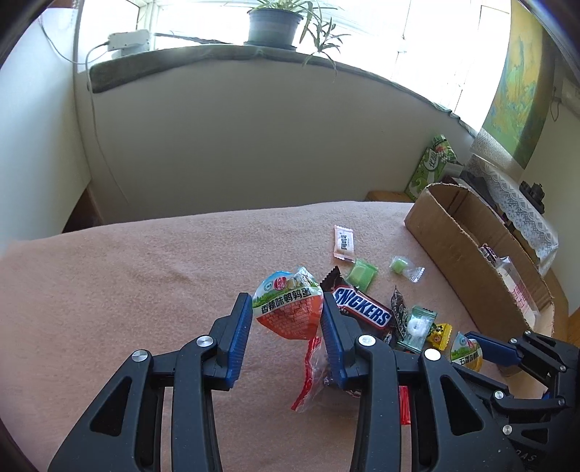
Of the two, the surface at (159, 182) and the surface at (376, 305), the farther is the surface at (159, 182).
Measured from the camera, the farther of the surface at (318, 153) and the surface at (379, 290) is the surface at (318, 153).
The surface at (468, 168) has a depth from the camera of 85.8 cm.
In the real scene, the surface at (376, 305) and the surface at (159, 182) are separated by 60.3 cm, point to point.
